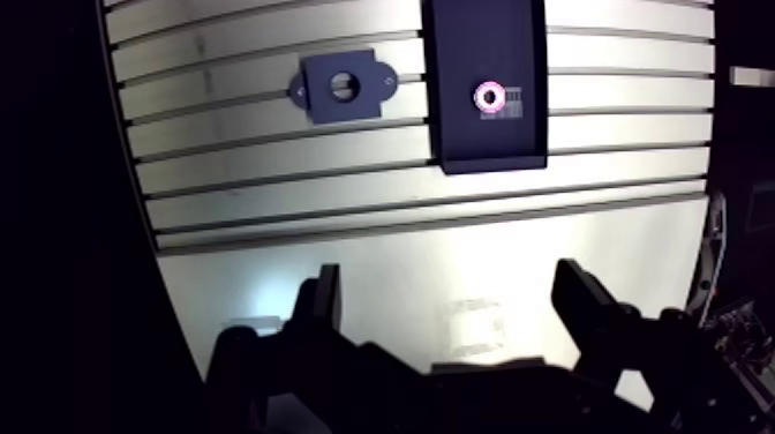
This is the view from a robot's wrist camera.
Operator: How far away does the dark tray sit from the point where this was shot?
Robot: In camera coordinates, the dark tray has a depth of 499 mm.
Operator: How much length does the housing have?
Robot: The physical length of the housing comes to roughly 123 mm.
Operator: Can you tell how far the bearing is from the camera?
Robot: Along the camera's viewing axis, the bearing is 475 mm out.
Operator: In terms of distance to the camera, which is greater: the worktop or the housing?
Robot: Between the worktop and the housing, the more distant from the lens is the worktop.
